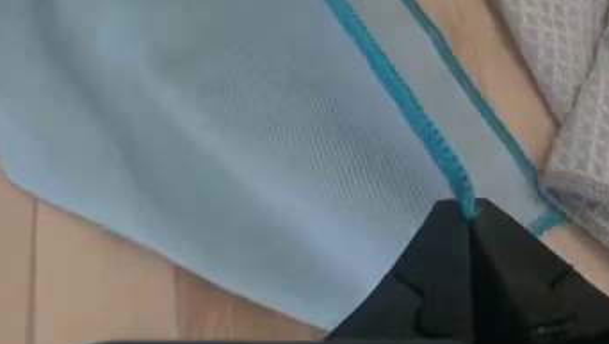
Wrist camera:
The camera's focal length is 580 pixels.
Q: distance camera pixel [330, 68]
Answer in millimetres.
A: 226
Q: How far does the camera sit from pixel [536, 257]? Answer in millimetres.
A: 77
Q: Find the distance between pixel [189, 40] and the camera. Answer in millimetres.
A: 232
Q: the depth at pixel [405, 170]? Answer in millimetres.
A: 213
Q: In this picture, how far from the camera is pixel [426, 104]? Answer in millimetres.
A: 231
